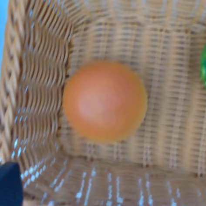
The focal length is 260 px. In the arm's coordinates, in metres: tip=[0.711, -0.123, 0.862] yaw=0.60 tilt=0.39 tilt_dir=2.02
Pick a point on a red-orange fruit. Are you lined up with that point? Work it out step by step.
Red-orange fruit: at (105, 101)
Where the gripper would land: (110, 146)
Gap right in the picture ≈ -0.004 m
Gap up in the picture ≈ 0.034 m
Picture right, in the arm's axes = (cos(yaw), sin(yaw)) = (cos(0.60), sin(0.60)) = (0.825, 0.565)
Picture up, in the arm's axes = (-sin(yaw), cos(yaw)) = (-0.565, 0.825)
Move = gap right * picture right + gap up * picture up = -0.004 * (0.825, 0.565) + 0.034 * (-0.565, 0.825) = (-0.023, 0.026) m
Target = tip + move = (0.711, -0.123) + (-0.023, 0.026) = (0.688, -0.097) m
Distance to move = sqrt((-0.023)^2 + 0.026^2) = 0.035 m
Lined up (within 0.02 m)? 0.035 >= 0.02, so no
